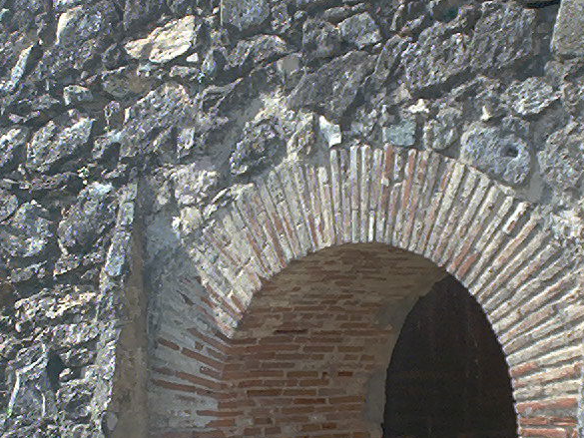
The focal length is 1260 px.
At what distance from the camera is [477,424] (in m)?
6.12

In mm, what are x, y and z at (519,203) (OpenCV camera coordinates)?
(794, -55, 4398)

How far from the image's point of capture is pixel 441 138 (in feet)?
15.2

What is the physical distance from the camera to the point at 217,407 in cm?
525

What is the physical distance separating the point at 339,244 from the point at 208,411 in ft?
3.22

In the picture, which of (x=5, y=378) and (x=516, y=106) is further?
(x=5, y=378)

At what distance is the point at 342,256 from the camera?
199 inches

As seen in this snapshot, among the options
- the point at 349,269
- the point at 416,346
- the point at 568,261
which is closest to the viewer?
the point at 568,261

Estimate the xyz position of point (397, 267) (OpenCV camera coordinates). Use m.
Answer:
(0.45, 0.21, 5.33)

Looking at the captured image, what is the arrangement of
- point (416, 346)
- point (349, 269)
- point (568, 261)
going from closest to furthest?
1. point (568, 261)
2. point (349, 269)
3. point (416, 346)

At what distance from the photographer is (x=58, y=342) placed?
18.2 ft

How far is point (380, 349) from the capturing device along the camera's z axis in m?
5.77

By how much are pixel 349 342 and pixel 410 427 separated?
849 millimetres

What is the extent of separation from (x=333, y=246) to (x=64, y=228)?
4.66 feet

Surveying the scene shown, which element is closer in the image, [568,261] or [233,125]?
[568,261]

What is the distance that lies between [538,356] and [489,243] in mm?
436

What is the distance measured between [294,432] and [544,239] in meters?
1.70

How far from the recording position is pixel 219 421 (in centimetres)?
524

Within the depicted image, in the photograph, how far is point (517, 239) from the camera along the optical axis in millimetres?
4377

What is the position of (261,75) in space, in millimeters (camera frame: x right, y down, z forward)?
(-125, -582, 5187)

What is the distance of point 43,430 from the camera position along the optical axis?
5.44m

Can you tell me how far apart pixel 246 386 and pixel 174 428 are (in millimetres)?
354

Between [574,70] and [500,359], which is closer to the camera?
[574,70]
